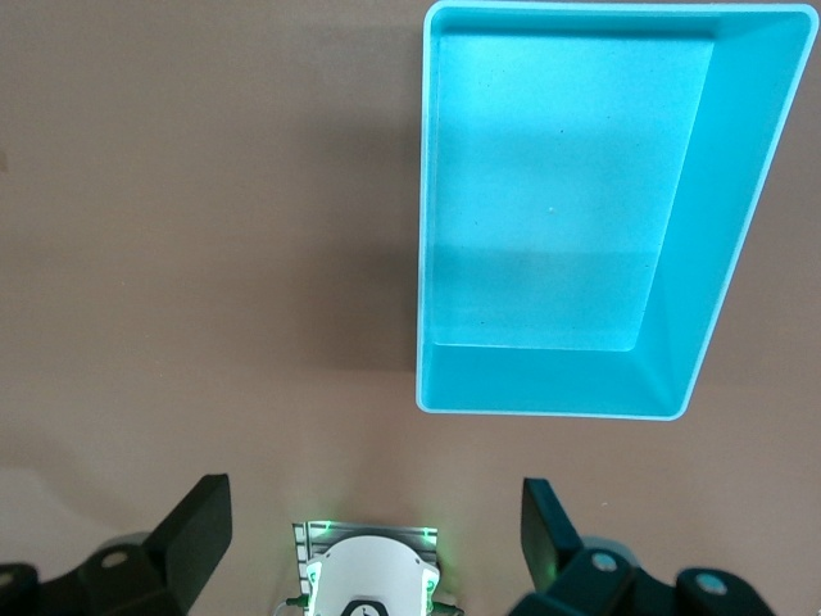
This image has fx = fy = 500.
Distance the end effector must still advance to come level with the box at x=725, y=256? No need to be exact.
Around 9 in
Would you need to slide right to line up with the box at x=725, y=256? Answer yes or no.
Yes
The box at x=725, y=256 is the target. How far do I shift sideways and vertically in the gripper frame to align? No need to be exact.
Right by 10 in, up by 3 in
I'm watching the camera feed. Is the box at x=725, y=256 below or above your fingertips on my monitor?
Above
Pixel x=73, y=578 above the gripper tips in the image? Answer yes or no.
No
